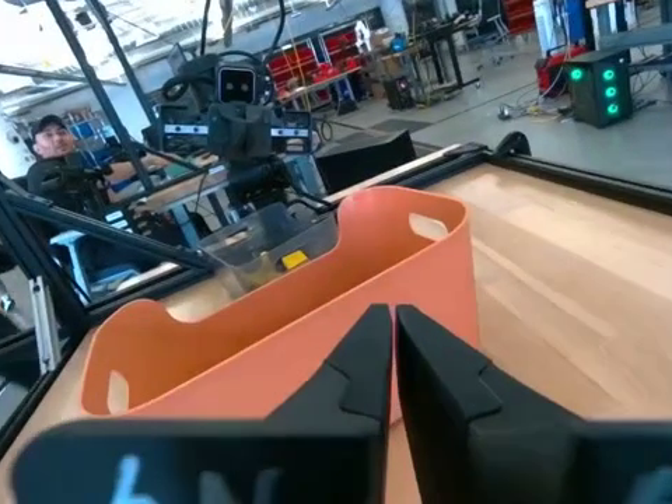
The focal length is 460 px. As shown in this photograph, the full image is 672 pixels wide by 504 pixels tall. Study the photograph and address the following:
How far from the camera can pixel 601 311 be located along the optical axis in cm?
34.1

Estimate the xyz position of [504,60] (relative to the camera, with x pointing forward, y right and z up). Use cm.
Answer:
(612.7, 235.7, 266.8)

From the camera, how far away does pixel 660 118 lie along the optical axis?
3.02 meters

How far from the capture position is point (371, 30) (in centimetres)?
535.0

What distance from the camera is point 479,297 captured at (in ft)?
1.37

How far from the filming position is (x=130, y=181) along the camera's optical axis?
212.7 centimetres

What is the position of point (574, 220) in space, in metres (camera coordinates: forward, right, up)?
(0.479, 0.261, 0.034)

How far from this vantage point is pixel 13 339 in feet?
2.46

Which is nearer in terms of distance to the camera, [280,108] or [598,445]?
[598,445]

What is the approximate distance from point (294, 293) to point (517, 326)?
7.96 inches

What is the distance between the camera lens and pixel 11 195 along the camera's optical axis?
0.65m

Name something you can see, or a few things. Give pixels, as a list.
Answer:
- person [45, 140]

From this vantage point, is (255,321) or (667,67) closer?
(255,321)

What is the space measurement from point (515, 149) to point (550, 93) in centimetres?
432.1

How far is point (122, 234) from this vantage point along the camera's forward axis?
699 mm

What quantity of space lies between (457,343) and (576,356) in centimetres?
27.9

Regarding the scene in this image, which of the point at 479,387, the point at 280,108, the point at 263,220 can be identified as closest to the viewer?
the point at 479,387

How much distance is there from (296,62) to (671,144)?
4071mm
